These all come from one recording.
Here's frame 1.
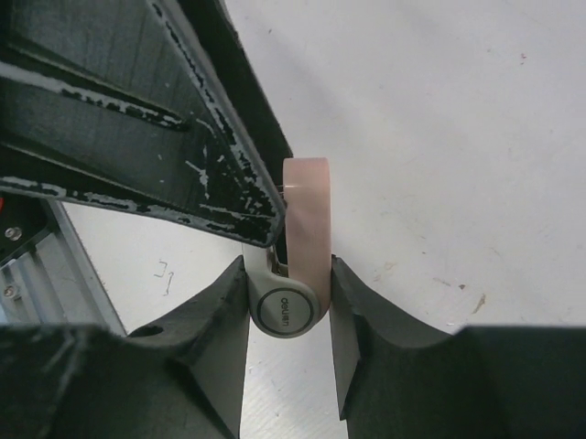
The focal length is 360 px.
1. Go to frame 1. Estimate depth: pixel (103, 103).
7.8 cm
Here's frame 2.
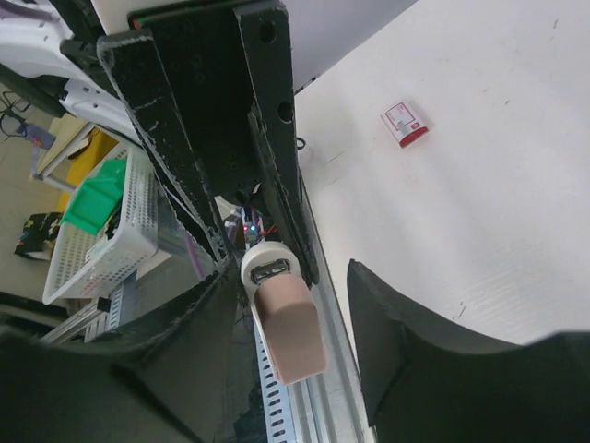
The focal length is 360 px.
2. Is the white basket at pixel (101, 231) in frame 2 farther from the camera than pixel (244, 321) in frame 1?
yep
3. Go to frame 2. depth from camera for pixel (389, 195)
44.7 cm
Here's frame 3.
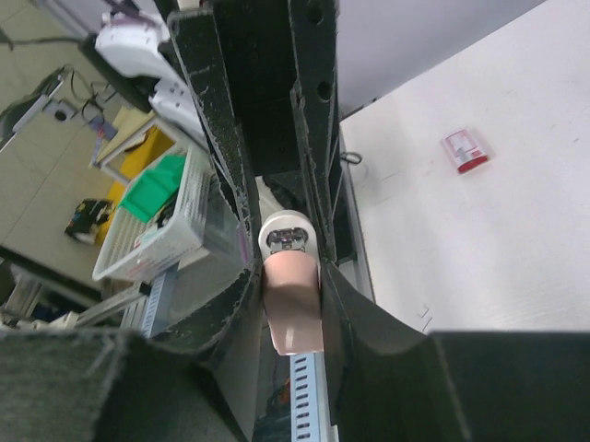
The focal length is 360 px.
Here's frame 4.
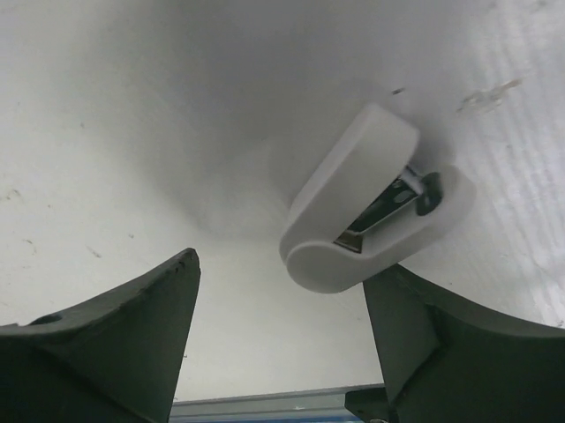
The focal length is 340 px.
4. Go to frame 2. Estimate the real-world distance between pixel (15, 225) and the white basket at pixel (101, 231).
203.6 cm
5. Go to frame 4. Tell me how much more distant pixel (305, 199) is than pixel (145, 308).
2.5 cm
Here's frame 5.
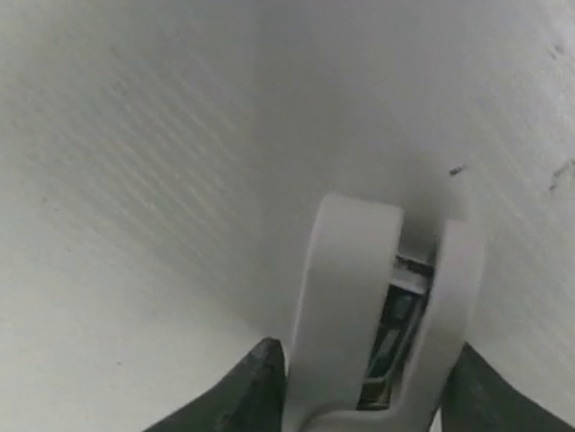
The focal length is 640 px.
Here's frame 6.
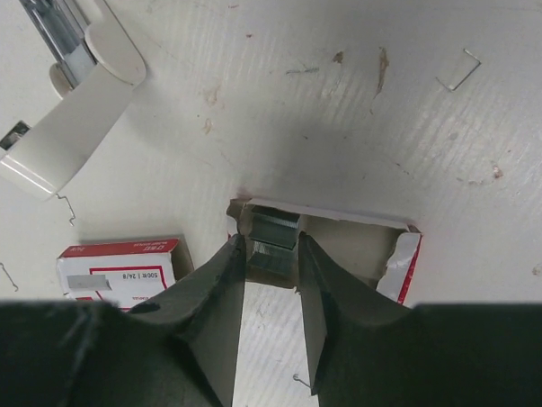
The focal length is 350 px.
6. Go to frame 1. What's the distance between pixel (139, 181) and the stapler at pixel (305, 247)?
5.9 cm
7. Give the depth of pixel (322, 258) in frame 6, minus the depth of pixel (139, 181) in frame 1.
2.8 cm
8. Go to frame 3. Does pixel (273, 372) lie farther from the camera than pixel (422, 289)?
yep
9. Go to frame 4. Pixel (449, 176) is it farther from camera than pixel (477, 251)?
nope
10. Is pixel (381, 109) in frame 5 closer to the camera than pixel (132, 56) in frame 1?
nope
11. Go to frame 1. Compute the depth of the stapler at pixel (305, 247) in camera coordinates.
12.3 cm
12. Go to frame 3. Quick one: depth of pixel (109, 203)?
247.8 cm
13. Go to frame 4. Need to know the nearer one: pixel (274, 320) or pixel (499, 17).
pixel (499, 17)
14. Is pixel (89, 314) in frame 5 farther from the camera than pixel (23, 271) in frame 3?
nope
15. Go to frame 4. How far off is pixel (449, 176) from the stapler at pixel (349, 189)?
2.9 cm
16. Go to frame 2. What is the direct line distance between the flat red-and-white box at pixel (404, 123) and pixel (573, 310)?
27.9 cm
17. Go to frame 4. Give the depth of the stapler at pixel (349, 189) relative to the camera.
10.3 cm
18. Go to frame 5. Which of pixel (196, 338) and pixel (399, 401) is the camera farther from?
pixel (196, 338)
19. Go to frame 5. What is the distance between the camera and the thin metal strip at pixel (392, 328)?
12.7 cm
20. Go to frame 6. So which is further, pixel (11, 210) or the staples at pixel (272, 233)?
pixel (11, 210)
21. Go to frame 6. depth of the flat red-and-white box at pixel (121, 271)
16.9 cm
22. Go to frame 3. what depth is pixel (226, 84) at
16.8 cm
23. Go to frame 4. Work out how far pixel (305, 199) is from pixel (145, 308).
5.9 cm
